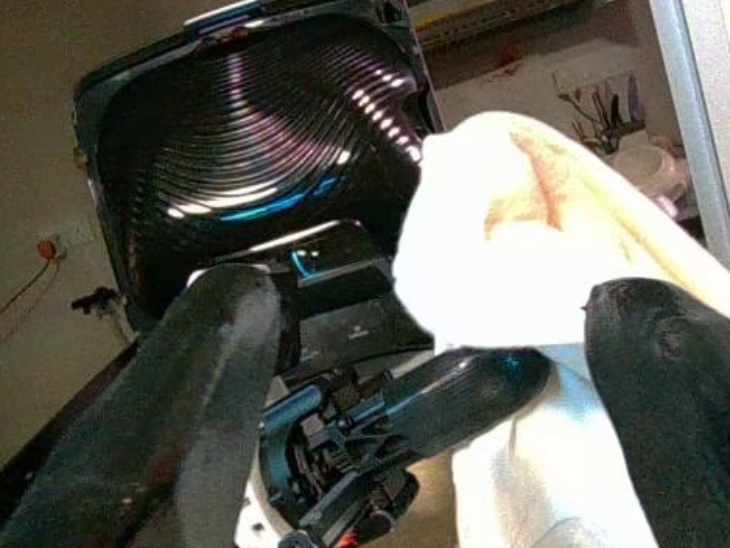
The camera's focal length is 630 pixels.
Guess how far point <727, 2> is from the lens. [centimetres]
32.2 centimetres
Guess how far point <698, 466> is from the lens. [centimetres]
7.2 centimetres
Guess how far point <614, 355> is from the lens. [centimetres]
9.1 centimetres
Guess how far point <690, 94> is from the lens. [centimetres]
35.5 centimetres
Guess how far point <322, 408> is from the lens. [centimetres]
22.8 centimetres
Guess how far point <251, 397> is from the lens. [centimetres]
8.5 centimetres
